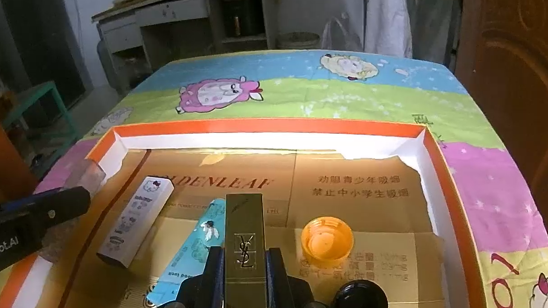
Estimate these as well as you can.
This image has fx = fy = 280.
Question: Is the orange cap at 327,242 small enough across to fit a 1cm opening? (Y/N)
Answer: N

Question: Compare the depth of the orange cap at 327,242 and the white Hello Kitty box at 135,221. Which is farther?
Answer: white Hello Kitty box

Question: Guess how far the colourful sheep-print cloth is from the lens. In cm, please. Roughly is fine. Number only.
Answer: 33

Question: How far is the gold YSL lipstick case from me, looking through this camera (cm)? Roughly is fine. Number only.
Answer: 12

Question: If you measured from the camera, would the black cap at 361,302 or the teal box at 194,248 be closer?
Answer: black cap

